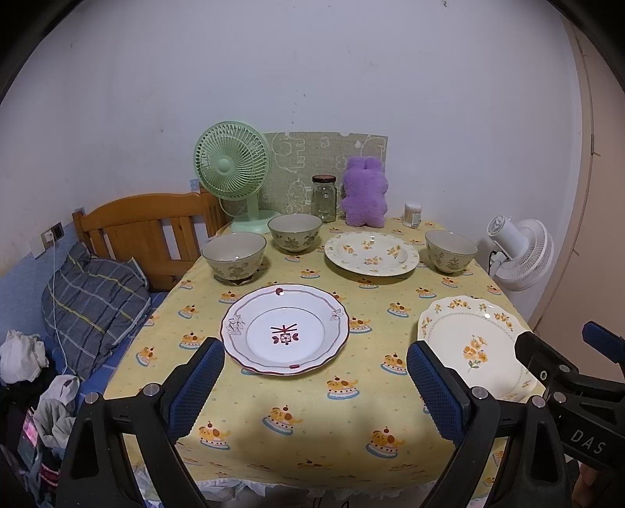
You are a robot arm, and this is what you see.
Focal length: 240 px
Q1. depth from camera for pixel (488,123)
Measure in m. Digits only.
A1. 0.57

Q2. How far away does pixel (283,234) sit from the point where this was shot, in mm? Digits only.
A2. 499

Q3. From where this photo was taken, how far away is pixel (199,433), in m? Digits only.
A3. 0.20

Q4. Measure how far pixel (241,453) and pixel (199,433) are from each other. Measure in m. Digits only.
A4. 0.05

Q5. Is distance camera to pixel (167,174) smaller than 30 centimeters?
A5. nope

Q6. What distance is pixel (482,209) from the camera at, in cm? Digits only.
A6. 75

